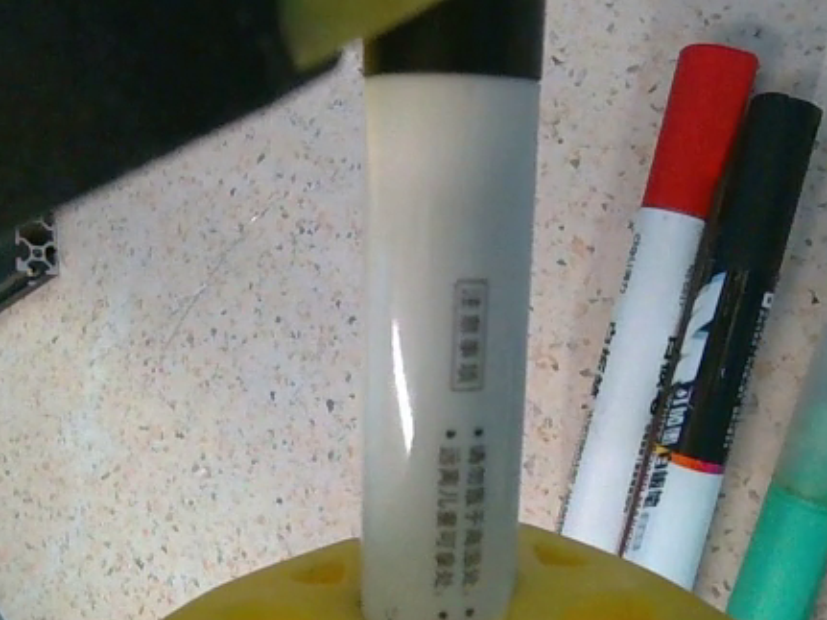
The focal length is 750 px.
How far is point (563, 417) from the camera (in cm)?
19.6
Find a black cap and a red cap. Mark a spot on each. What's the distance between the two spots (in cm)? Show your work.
Black cap: at (781, 121), depth ≈ 15.8 cm
Red cap: at (714, 77), depth ≈ 16.5 cm
Difference in the image plane ≈ 1.6 cm
Depth difference = 16.5 - 15.8 = 0.7 cm
Distance = √(difference in the image plane² + depth difference²) = √(1.6² + 0.7²) = 1.7 cm
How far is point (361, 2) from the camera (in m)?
0.045
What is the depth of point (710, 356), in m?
0.160
